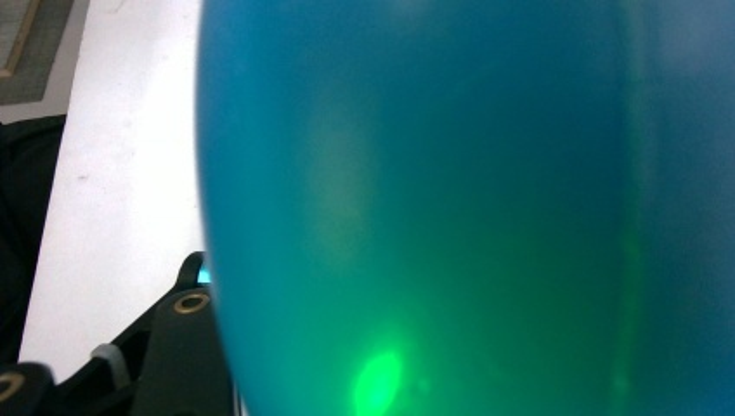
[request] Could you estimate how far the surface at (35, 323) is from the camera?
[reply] Maybe 7.1 inches.
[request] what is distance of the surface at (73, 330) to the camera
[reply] I'd estimate 7.0 inches.
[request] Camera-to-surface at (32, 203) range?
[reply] It's roughly 12.8 inches from the lens.
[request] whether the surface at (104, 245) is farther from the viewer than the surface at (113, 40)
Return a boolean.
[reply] False
